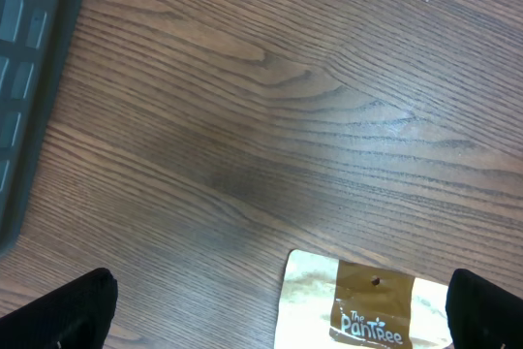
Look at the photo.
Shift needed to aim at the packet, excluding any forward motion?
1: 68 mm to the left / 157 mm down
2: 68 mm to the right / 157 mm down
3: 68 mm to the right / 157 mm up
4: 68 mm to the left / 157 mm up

2

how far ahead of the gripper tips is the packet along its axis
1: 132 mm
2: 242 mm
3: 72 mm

1

